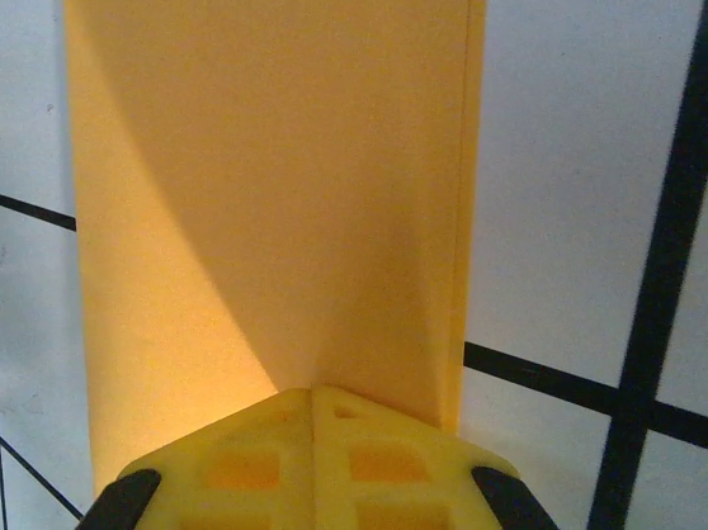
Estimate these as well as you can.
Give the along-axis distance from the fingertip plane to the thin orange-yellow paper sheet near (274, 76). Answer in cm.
2.1
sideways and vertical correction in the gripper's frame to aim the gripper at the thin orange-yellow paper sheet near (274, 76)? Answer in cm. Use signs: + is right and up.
-0.7, 5.8
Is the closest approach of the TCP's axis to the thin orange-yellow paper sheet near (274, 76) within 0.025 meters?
No
